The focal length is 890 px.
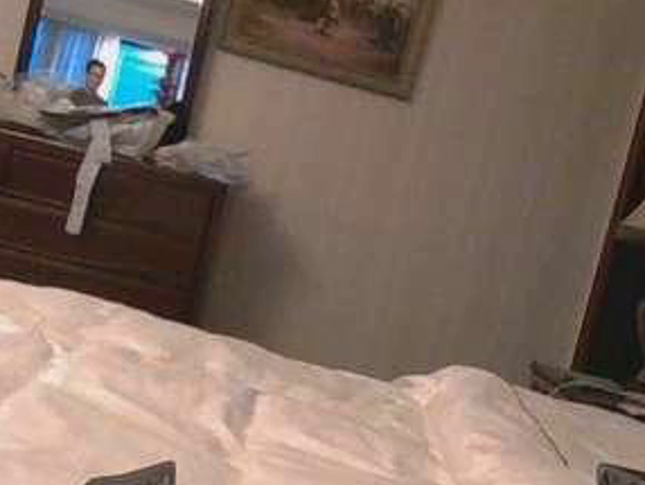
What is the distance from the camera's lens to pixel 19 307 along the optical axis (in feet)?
5.072

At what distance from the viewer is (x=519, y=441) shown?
1.220 meters

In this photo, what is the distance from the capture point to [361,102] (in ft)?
12.154

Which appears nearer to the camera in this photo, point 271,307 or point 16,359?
point 16,359

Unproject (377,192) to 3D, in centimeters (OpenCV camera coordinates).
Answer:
(23.3, -20.6, 373.4)

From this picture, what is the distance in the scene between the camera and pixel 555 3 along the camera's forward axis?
372.1 cm

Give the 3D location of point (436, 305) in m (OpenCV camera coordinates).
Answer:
(0.488, 0.273, 3.781)

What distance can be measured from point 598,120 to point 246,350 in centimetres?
257.8

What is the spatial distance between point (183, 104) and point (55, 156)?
664 millimetres

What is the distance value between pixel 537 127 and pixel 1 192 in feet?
7.077

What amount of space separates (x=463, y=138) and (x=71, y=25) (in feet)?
5.444

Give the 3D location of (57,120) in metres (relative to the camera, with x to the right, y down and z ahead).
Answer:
(-0.952, -0.436, 3.215)

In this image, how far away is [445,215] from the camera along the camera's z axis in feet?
12.323

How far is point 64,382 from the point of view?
3.786 ft

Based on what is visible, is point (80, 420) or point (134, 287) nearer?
point (80, 420)

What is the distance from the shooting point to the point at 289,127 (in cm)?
369.5

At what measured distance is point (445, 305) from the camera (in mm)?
3784

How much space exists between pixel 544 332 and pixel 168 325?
248.5cm

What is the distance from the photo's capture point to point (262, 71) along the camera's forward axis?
367.3 cm

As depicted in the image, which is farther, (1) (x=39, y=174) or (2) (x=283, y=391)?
(1) (x=39, y=174)

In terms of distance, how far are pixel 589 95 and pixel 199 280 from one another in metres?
1.837

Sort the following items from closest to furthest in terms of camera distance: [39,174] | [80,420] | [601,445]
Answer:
[80,420] → [601,445] → [39,174]

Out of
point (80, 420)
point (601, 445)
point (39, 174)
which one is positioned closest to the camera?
point (80, 420)
